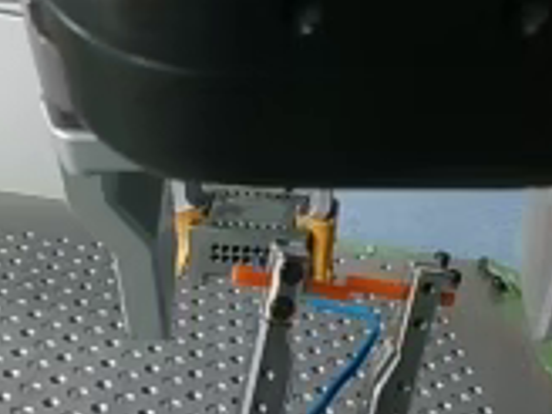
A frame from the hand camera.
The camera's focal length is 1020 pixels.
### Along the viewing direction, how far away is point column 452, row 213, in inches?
29.6 in

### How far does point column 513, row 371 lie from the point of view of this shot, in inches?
21.0 in

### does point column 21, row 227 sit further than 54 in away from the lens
no

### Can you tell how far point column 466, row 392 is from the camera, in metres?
0.501 m

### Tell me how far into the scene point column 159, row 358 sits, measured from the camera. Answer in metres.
0.479 m

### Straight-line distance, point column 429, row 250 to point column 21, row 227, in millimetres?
275 mm

